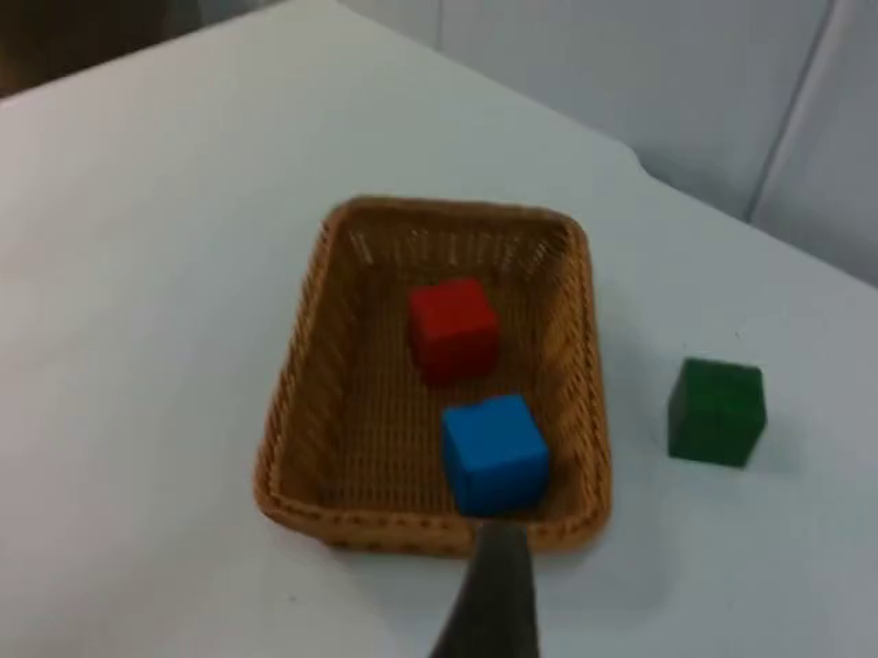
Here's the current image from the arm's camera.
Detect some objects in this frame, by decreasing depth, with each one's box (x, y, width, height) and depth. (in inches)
red cube: [409, 278, 90, 107], 21.4 in
brown wicker basket: [254, 197, 356, 358], 21.0 in
green cube: [668, 358, 99, 109], 20.3 in
blue cube: [442, 395, 108, 122], 18.4 in

